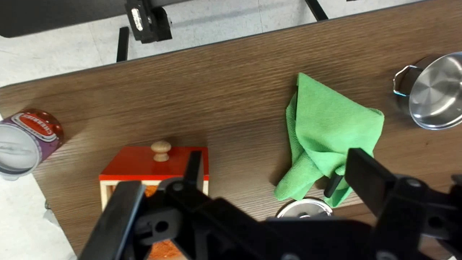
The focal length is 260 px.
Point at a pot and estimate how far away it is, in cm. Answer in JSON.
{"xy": [434, 92], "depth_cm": 35.4}
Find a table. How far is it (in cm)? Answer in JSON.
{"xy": [180, 94], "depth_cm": 35.0}
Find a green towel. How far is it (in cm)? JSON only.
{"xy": [334, 126], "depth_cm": 30.7}
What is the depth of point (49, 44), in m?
0.988
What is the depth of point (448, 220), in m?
0.118
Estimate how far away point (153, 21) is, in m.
0.288
